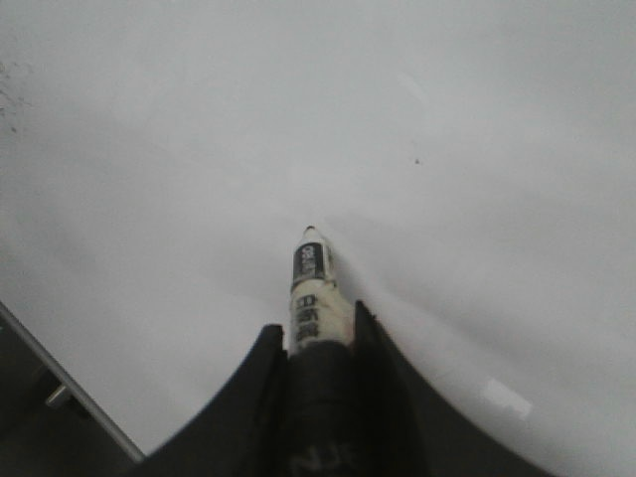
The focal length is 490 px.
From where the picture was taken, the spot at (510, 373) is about 18.2cm away.
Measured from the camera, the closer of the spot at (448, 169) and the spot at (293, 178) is the spot at (448, 169).
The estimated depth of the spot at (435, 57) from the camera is 16.6cm.
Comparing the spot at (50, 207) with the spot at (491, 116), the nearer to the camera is the spot at (491, 116).
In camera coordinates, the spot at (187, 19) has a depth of 23.5cm.
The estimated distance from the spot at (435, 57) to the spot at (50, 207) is 32.9cm.
